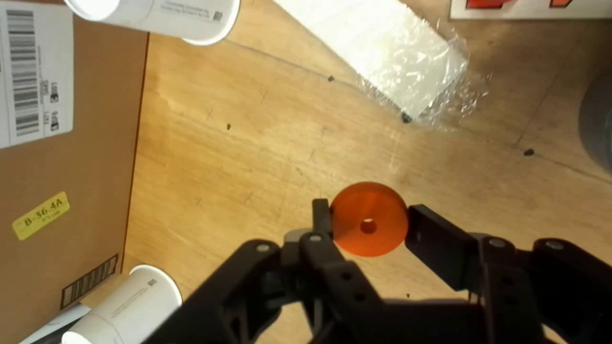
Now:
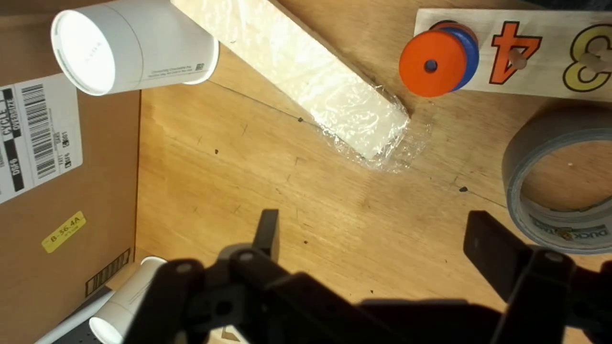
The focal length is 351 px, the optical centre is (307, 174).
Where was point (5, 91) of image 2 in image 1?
out of view
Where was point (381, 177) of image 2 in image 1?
[426, 144]
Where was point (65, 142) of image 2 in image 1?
[53, 96]
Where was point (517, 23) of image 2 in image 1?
out of view
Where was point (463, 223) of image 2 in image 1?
[527, 197]
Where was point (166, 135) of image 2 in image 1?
[171, 111]
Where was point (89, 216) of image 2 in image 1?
[73, 201]
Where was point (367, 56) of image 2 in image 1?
out of view
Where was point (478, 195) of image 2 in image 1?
[548, 158]
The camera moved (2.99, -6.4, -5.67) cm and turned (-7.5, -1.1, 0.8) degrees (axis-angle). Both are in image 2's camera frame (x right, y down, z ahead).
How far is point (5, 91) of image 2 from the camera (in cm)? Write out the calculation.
Same point in image 1: out of view, so can't triangulate
Depth by eye ≈ 25.5 cm
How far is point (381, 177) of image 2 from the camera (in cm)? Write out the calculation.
Same point in image 1: (426, 144)
Lens distortion: small
Corrected for the turn = (426, 144) rotated by (7.5, 1.1, -0.8) degrees = (435, 95)
Shift in y = 95 − 177 = -82 px
Pixels from centre = 95 − 174 = -79 px
Depth = (focal length × move down − pixels from centre × move ahead) / shift = (351 × (-6.4) − (-79) × (-5.67)) / (-82) = (-2246.4 − 447.93) / (-82) = -2694.33 / (-82) = 32.9 cm
